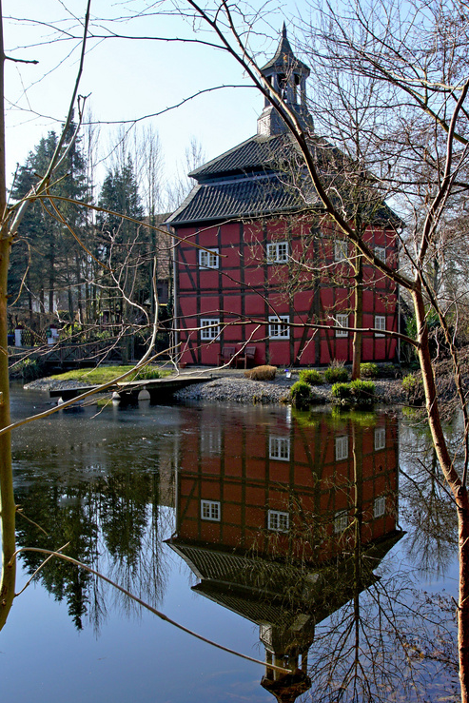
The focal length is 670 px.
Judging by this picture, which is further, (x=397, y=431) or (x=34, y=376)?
(x=34, y=376)

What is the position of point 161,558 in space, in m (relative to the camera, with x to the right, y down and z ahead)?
(-0.64, 1.81, 5.80)

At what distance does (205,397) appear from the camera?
1837 cm

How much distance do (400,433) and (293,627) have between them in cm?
812

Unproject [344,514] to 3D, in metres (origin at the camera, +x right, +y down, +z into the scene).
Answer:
(1.15, 1.70, 6.90)

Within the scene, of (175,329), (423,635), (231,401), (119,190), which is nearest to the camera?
(175,329)

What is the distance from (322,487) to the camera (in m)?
8.13

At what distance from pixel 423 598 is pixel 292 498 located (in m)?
3.01

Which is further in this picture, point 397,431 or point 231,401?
point 231,401

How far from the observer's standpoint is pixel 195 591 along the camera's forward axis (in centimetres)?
509

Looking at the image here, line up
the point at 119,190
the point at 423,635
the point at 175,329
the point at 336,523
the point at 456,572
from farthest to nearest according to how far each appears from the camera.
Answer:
the point at 119,190, the point at 336,523, the point at 456,572, the point at 423,635, the point at 175,329

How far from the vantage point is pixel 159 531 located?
649 cm

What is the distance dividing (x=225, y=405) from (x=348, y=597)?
1215 centimetres

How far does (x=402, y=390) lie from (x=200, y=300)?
965 centimetres

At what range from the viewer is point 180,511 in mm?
7236

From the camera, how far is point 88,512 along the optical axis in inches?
280

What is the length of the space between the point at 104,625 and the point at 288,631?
1.30 m

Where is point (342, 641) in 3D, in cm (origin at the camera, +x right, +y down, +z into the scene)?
(67, 179, 405)

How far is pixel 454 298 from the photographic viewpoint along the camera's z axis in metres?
1.83

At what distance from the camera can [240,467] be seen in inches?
362

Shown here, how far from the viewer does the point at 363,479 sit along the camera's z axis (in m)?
8.37

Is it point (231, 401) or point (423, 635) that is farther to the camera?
point (231, 401)

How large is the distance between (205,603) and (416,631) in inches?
60.6
